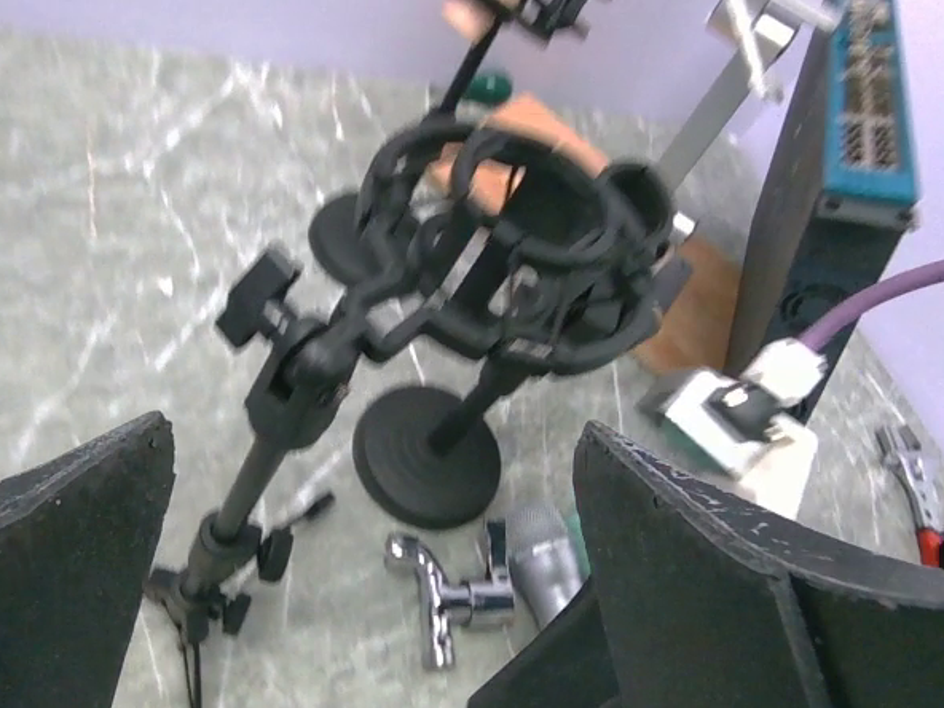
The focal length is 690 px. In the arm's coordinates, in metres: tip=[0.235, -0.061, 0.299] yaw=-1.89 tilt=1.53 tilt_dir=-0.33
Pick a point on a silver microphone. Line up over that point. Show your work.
Silver microphone: at (546, 571)
Spot straight below the gripper: (197, 680)
Offset right in the picture ≈ 0.199 m
Offset up in the picture ≈ 0.074 m
Picture right, in the arm's axes = (cos(yaw), sin(yaw)) = (cos(-1.89), sin(-1.89)) = (-0.314, -0.949)
Picture up, in the arm's axes = (-sin(yaw), cos(yaw)) = (0.949, -0.314)
Move = offset right × picture right + offset up × picture up = 0.199 × (-0.314, -0.949) + 0.074 × (0.949, -0.314) = (0.008, -0.212) m
Goal = tip + move = (0.235, -0.061) + (0.008, -0.212) = (0.243, -0.273) m
Length of the move = √(0.008² + (-0.212)²) = 0.212 m
Lined up before the move (within 0.02 m)? 0.212 ≥ 0.02, so no
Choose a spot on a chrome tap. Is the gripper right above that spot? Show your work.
Chrome tap: at (471, 603)
Spot straight below the gripper: (197, 680)
Offset right in the picture ≈ 0.153 m
Offset up in the picture ≈ 0.053 m
Picture right, in the arm's axes = (cos(yaw), sin(yaw)) = (cos(-1.89), sin(-1.89)) = (-0.314, -0.949)
Picture up, in the arm's axes = (-sin(yaw), cos(yaw)) = (0.949, -0.314)
Move = offset right × picture right + offset up × picture up = 0.153 × (-0.314, -0.949) + 0.053 × (0.949, -0.314) = (0.002, -0.162) m
Goal = tip + move = (0.235, -0.061) + (0.002, -0.162) = (0.237, -0.223) m
Length of the move = √(0.002² + (-0.162)²) = 0.162 m
Lined up (within 0.02 m)? 0.162 ≥ 0.02, so no
